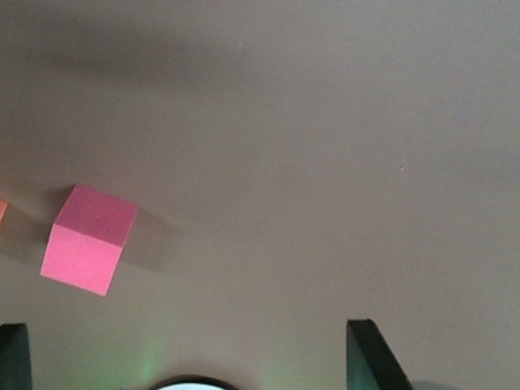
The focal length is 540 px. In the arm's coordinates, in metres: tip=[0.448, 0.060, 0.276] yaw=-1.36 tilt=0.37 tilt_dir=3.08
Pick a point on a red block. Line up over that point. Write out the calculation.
Red block: pixel (89, 238)
Where the gripper would land: (244, 43)
Error right in the picture ≈ -0.121 m
Error up in the picture ≈ -0.150 m
Picture right, in the arm's axes = (cos(yaw), sin(yaw)) = (cos(-1.36), sin(-1.36)) = (0.209, -0.978)
Picture up, in the arm's axes = (-sin(yaw), cos(yaw)) = (0.978, 0.209)
Move = error right * picture right + error up * picture up = -0.121 * (0.209, -0.978) + (-0.150) * (0.978, 0.209) = (-0.172, 0.087) m
Goal = tip + move = (0.448, 0.060) + (-0.172, 0.087) = (0.276, 0.147) m
Distance to move = sqrt((-0.172)^2 + 0.087^2) = 0.193 m
Lined up before the move (within 0.02 m)? 0.193 >= 0.02, so no
